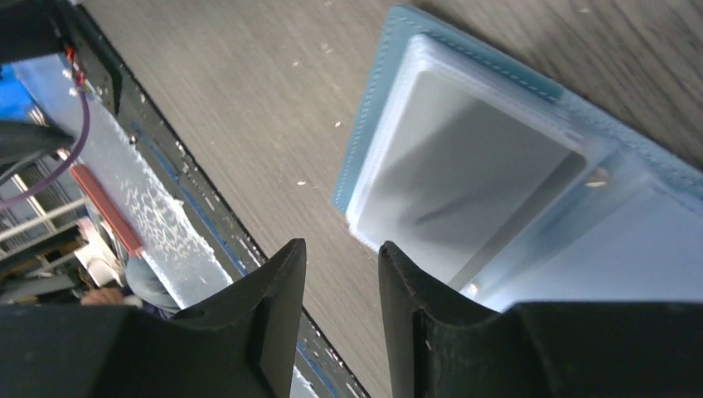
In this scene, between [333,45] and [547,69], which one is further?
[333,45]

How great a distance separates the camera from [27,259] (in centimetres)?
313.2

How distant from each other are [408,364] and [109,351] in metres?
0.063

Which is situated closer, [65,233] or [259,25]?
[259,25]

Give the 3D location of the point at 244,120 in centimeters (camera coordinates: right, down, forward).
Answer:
(-6.4, -5.2, 22.4)

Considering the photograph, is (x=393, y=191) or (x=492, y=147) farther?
(x=393, y=191)

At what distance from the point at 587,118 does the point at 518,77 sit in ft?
0.072

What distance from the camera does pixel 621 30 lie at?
8.6 cm

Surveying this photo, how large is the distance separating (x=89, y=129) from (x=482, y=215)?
1.804ft

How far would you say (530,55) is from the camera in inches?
4.01

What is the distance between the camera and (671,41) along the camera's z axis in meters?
0.082

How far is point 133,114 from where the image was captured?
360 millimetres

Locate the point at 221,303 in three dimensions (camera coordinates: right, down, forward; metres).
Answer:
(-0.028, 0.023, 0.081)

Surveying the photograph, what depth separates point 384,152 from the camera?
0.138 metres

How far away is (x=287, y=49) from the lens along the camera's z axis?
167 mm

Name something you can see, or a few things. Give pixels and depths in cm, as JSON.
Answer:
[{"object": "blue fold-over card holder", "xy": [464, 166], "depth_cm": 11.9}]

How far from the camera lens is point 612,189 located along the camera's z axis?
9.4cm

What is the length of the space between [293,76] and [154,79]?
0.577ft
